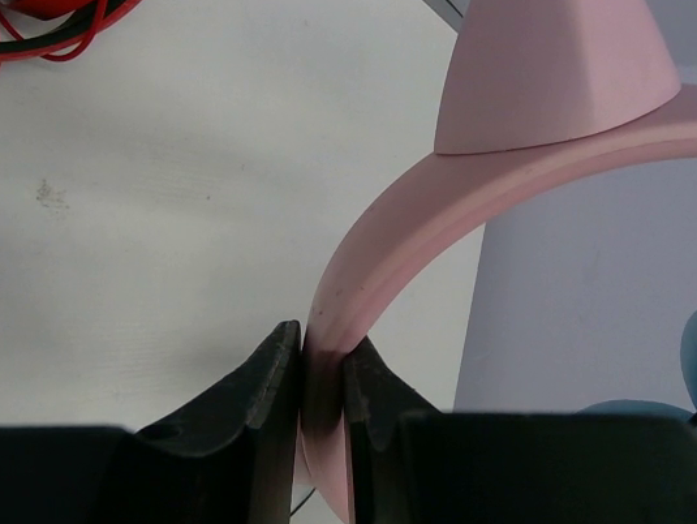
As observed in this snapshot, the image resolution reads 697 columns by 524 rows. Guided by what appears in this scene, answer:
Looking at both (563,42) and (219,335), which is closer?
(563,42)

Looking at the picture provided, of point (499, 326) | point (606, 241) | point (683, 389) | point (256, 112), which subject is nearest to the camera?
point (256, 112)

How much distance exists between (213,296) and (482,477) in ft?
1.208

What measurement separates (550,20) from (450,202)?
38 mm

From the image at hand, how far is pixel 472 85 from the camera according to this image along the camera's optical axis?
0.103 metres

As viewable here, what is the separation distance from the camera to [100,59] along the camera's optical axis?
0.947 ft

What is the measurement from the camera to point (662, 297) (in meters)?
0.702

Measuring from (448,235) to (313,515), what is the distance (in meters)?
0.522

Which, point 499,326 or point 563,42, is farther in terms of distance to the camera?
point 499,326

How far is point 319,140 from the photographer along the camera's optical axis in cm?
44.8

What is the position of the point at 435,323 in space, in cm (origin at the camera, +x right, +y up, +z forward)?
(11.9, -8.5, 69.6)

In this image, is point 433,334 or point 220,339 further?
point 433,334

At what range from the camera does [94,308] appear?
1.015 feet

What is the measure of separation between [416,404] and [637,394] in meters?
0.760

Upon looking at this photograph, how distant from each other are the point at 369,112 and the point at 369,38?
6.7cm

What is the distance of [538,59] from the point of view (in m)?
0.097

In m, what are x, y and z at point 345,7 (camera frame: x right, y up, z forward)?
(-0.002, 0.222, 0.447)

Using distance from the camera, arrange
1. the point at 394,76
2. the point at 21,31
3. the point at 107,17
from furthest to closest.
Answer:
the point at 394,76 → the point at 21,31 → the point at 107,17

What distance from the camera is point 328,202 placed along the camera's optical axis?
472mm

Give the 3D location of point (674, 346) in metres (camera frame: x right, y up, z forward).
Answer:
(0.445, -0.115, 0.690)

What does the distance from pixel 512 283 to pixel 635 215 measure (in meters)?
0.201

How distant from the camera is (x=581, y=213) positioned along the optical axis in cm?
76.9

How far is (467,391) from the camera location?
865 millimetres
